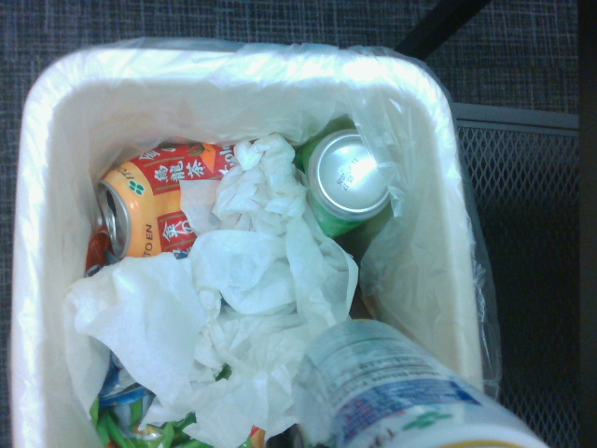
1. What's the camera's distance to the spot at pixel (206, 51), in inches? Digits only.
10.8
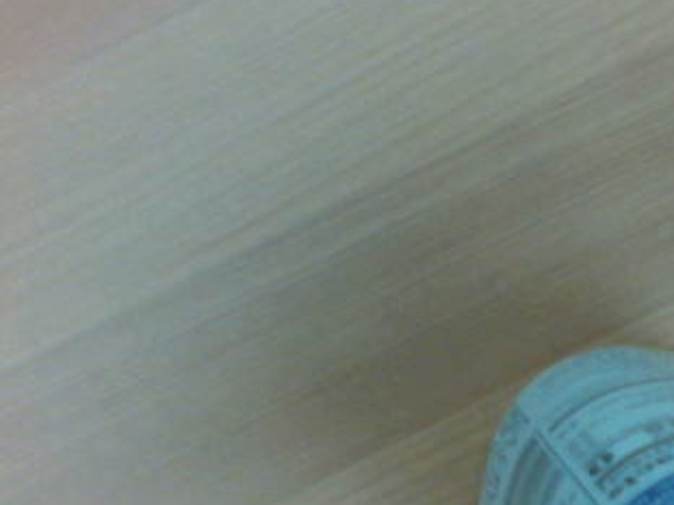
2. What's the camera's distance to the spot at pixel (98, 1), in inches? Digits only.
8.8
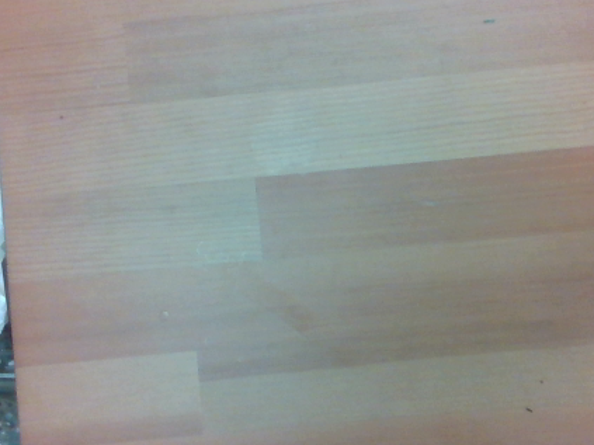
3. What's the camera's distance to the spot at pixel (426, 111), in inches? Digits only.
16.8
